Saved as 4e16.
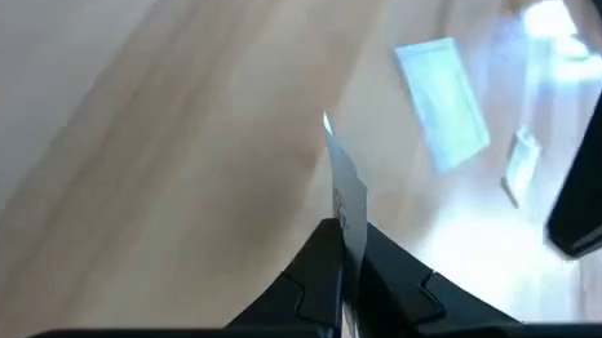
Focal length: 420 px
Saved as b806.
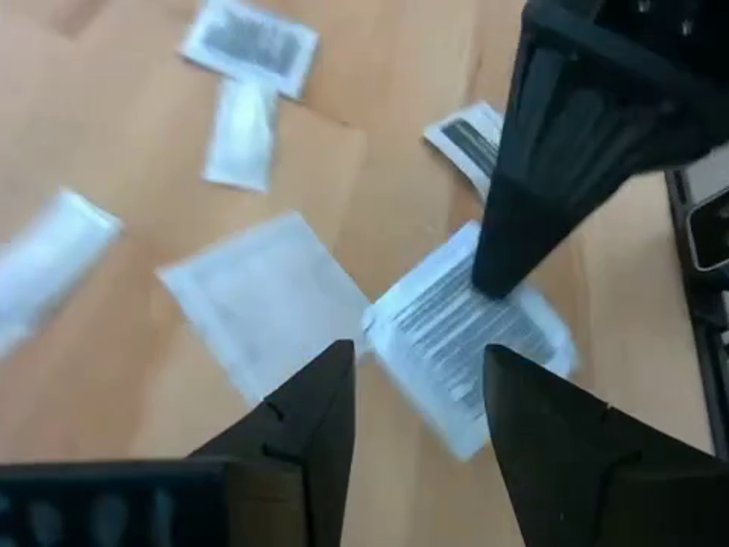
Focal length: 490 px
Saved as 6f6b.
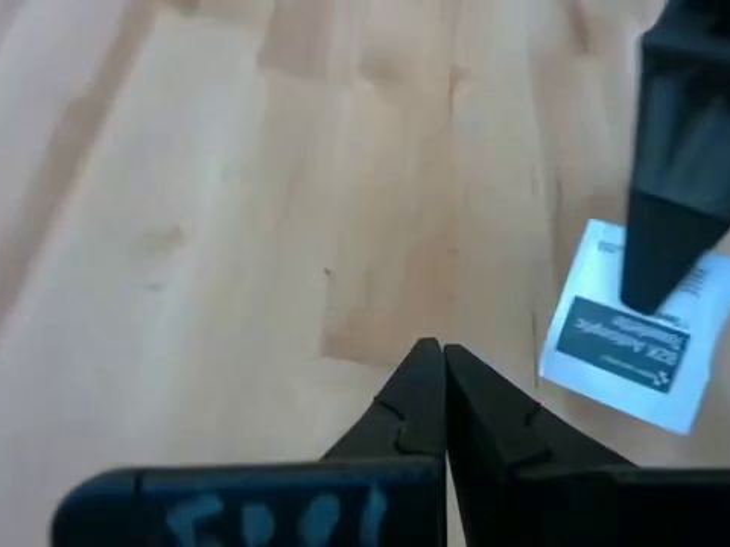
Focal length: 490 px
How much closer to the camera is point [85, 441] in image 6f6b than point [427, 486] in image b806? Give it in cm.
3 cm
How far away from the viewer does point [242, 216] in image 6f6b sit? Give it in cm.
Around 18 cm
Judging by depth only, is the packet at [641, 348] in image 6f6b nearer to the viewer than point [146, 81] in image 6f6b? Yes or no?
Yes
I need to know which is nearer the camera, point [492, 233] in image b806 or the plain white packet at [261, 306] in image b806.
Point [492, 233] in image b806
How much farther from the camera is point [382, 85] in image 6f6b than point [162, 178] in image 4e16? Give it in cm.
11 cm
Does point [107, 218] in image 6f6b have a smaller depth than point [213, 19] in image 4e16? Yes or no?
No
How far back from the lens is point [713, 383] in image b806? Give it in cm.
Around 23 cm
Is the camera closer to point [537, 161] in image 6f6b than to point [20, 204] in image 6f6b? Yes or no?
No
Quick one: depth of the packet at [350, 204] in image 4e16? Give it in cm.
Around 10 cm
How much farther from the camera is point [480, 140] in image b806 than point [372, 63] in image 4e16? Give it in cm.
7 cm
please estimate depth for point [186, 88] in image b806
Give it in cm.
Around 21 cm
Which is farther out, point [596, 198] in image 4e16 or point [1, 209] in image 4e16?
Point [596, 198] in image 4e16
